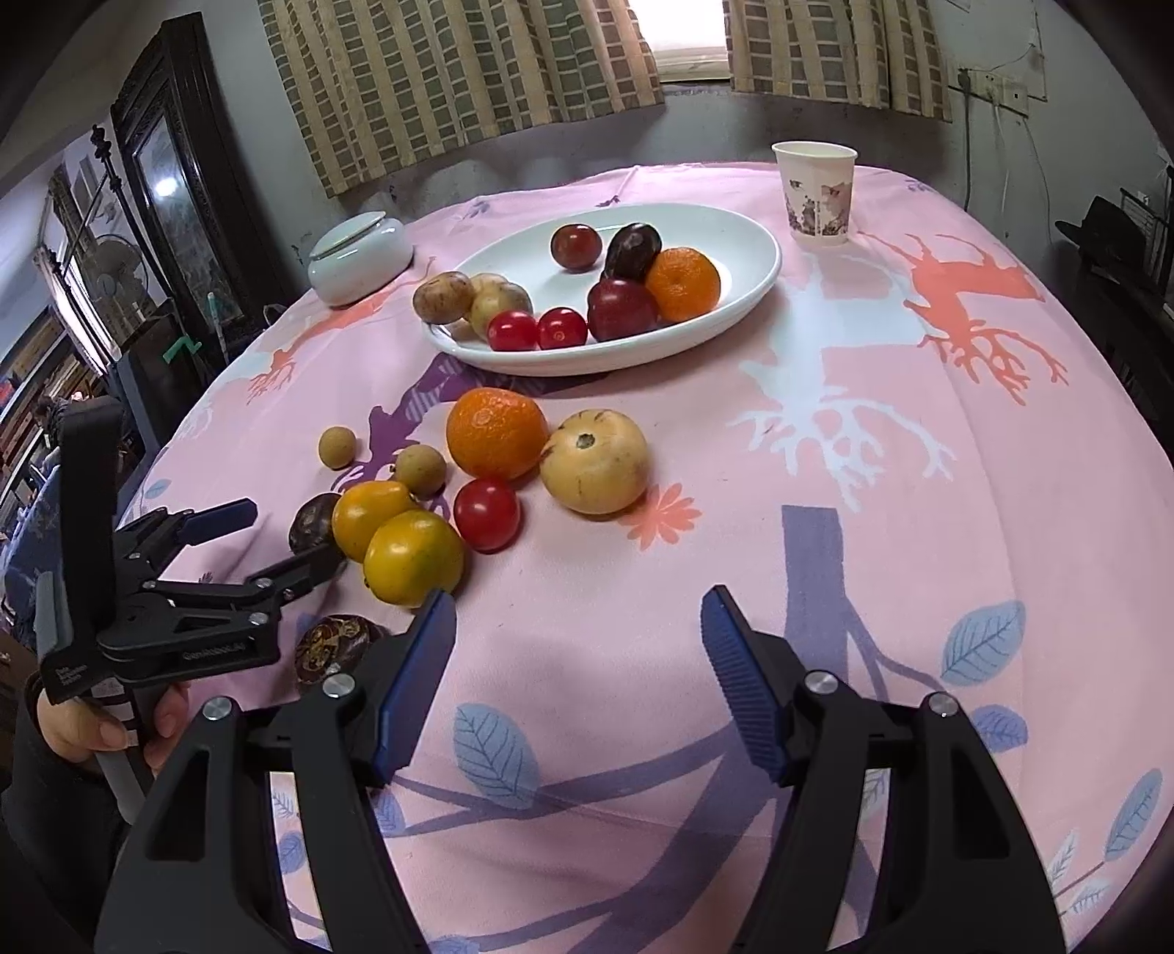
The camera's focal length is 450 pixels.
To bring the paper cup into the middle of the view after focusing on the orange at pixel <495, 428>, should I tell the operator to pan left or right? right
Considering only the white jar and the orange at pixel <495, 428>, is the orange at pixel <495, 428> in the foreground or the background? the foreground
Starting at the paper cup and applying the offset to the red tomato at pixel <486, 508> twice, on which side of the red tomato at pixel <486, 508> do you land, left or right? left
Moving the white jar away from the photo's centre by pushing: which side is the pusher on, right or left? right
Would the red tomato at pixel <486, 508> need a longer hook than the white jar to pull it in to the camera? no
